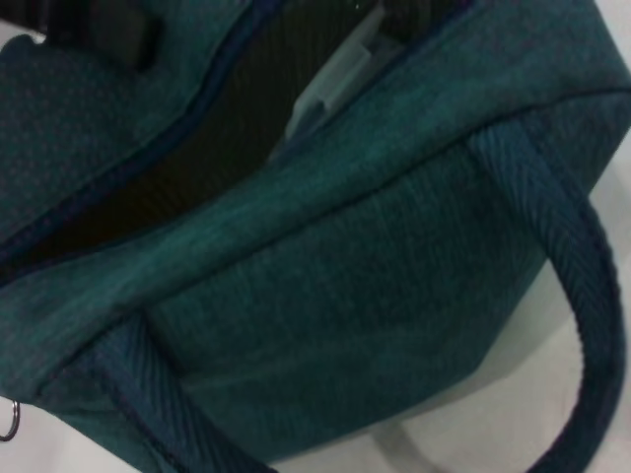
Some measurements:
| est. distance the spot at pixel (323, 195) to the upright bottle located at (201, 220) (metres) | not in view |
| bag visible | yes |
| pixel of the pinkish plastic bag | no pinkish plastic bag in view |
